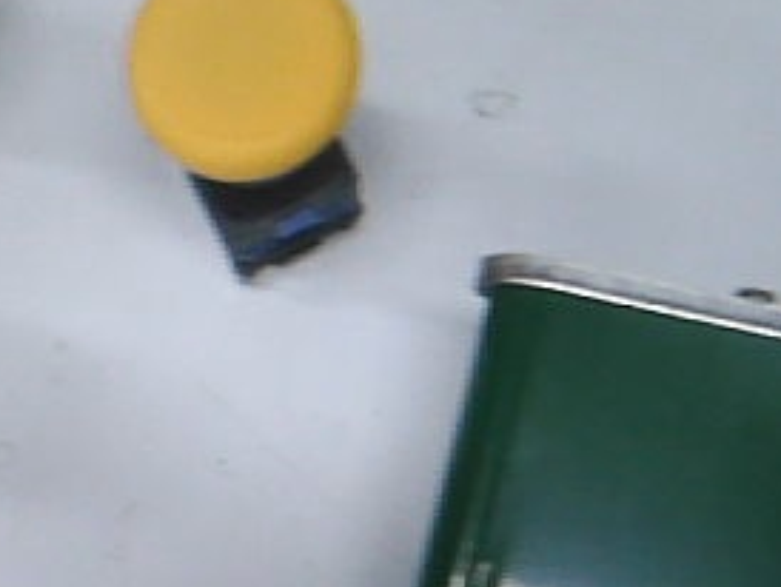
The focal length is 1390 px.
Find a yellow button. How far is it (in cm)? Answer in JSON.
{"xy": [246, 35], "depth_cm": 22.5}
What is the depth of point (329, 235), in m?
0.29
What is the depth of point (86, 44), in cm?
30.1
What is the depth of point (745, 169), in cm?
30.0
